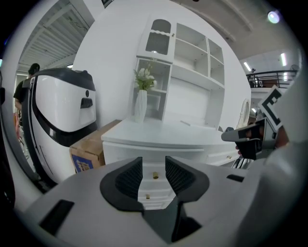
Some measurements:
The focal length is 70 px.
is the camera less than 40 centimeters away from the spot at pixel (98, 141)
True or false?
true
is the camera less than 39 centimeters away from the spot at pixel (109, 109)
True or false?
false
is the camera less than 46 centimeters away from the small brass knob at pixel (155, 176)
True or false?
true
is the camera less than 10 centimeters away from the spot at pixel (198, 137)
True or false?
false
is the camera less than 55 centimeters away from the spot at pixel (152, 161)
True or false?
true
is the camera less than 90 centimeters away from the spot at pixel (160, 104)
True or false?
true
